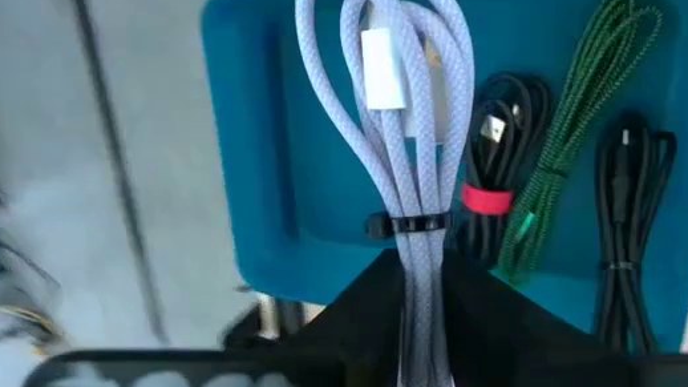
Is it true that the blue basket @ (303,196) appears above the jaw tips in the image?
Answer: yes
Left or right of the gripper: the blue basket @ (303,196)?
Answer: left
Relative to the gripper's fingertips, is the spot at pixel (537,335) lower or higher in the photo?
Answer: lower
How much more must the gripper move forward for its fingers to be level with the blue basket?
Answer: 226 mm
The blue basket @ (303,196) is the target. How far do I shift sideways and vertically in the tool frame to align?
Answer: left 75 mm, then down 63 mm
